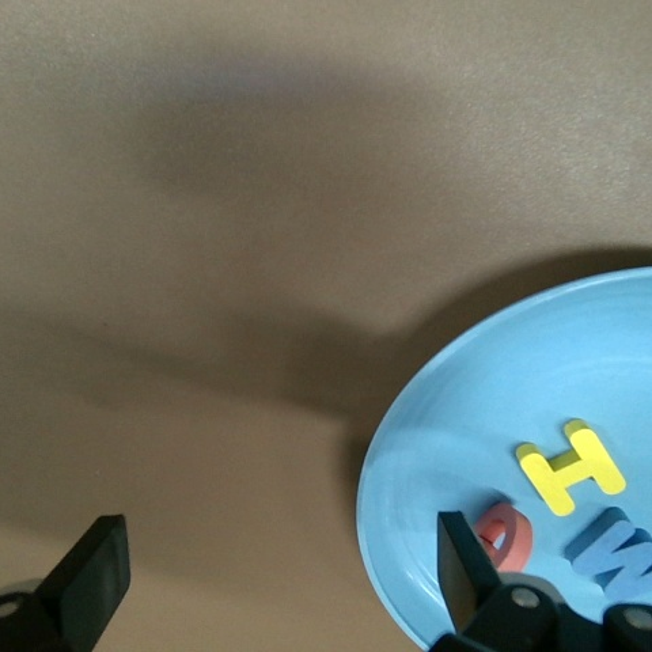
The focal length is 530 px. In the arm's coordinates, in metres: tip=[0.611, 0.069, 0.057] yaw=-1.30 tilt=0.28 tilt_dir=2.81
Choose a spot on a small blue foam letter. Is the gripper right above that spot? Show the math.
Small blue foam letter: pixel (621, 556)
Going straight down, the gripper lands at: (313, 423)
Offset right in the image ≈ 0.125 m
Offset up in the image ≈ -0.045 m
Image right, in the arm's axes = (cos(yaw), sin(yaw)) = (cos(-1.30), sin(-1.30)) = (0.267, -0.964)
Image up, in the arm's axes = (-sin(yaw), cos(yaw)) = (0.964, 0.267)
Move = offset right · image right + offset up · image up = 0.125 · (0.267, -0.964) + (-0.045) · (0.964, 0.267) = (-0.010, -0.133) m
New position = tip + move = (0.611, 0.069) + (-0.010, -0.133) = (0.601, -0.064) m
Length of the move = √((-0.010)² + (-0.133)²) = 0.133 m
Lined up (within 0.02 m)? 0.133 ≥ 0.02, so no
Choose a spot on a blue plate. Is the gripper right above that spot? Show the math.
Blue plate: pixel (636, 352)
Going straight down, the gripper lands at: (313, 423)
Offset right in the image ≈ 0.116 m
Offset up in the image ≈ 0.040 m
Image right, in the arm's axes = (cos(yaw), sin(yaw)) = (cos(-1.30), sin(-1.30)) = (0.267, -0.964)
Image up, in the arm's axes = (-sin(yaw), cos(yaw)) = (0.964, 0.267)
Move = offset right · image right + offset up · image up = 0.116 · (0.267, -0.964) + 0.040 · (0.964, 0.267) = (0.070, -0.101) m
New position = tip + move = (0.611, 0.069) + (0.070, -0.101) = (0.681, -0.032) m
Length of the move = √(0.070² + (-0.101)²) = 0.123 m
Lined up (within 0.02 m)? 0.123 ≥ 0.02, so no
